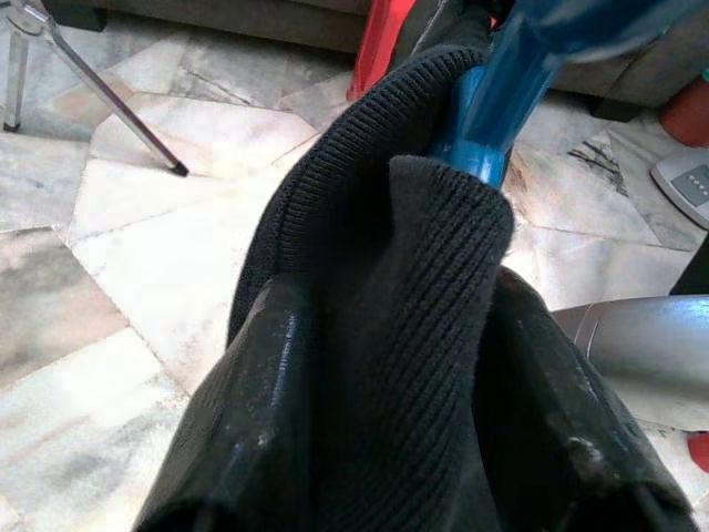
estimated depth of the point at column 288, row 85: 118.1 cm
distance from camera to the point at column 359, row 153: 8.6 cm
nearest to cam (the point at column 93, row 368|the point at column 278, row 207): The point at column 278, row 207
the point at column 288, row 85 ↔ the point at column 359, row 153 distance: 120.2 cm
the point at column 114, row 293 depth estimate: 85.2 cm
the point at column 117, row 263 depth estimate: 88.1 cm
